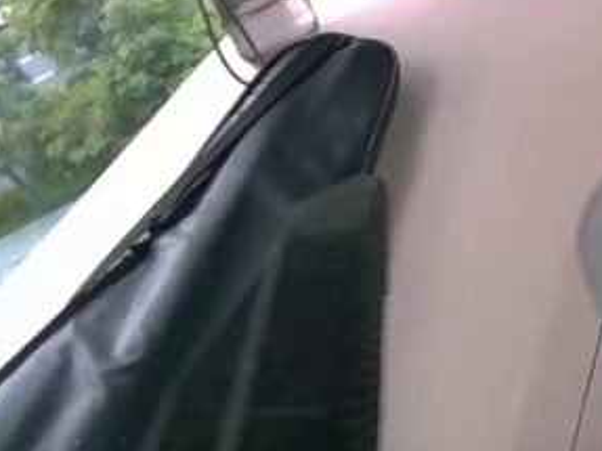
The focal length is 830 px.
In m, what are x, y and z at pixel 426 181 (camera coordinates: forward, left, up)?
(0.436, -0.068, 0.022)

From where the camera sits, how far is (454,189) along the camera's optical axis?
424 millimetres

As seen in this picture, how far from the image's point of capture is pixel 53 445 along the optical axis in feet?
1.19

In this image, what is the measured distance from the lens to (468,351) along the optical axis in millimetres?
348

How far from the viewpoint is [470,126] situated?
0.46 metres

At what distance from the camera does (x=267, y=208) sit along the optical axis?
42.5 cm

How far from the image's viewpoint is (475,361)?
0.34 metres

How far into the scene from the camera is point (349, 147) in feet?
1.45

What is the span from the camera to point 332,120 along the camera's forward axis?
18.16 inches

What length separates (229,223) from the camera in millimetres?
423
